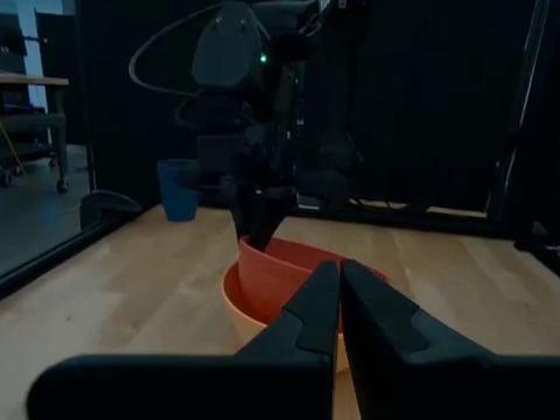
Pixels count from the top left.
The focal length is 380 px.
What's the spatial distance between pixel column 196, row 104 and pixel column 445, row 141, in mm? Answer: 982 millimeters
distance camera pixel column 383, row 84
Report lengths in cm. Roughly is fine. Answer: 113 centimeters
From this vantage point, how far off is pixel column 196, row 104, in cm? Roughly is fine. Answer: 36 centimeters
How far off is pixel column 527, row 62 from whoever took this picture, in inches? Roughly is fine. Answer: 41 inches
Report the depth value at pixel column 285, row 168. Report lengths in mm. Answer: 390 millimeters
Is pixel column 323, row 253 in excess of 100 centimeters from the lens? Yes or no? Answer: no
